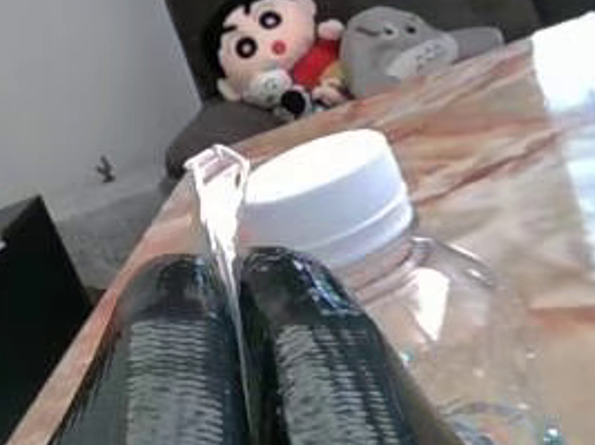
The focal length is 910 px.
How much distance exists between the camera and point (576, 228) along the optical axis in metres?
0.433

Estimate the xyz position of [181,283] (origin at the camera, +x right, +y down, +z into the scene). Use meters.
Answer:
(-0.011, 0.006, 0.083)

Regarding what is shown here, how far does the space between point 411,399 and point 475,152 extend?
1.719 feet

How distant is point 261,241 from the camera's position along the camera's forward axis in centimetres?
15.6

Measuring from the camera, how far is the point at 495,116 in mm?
633

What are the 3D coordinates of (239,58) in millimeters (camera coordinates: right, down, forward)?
(-127, -353, 1934)

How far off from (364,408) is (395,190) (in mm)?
98

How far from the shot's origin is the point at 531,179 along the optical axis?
508mm

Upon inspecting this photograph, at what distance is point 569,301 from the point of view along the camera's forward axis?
375mm

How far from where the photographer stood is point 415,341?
161 mm

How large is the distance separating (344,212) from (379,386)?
0.088 meters

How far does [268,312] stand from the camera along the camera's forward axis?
0.078m

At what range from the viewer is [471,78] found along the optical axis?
761 mm

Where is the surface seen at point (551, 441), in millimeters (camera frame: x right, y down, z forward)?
(47, 42, 180)

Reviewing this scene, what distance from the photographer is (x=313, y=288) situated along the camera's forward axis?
8.2cm
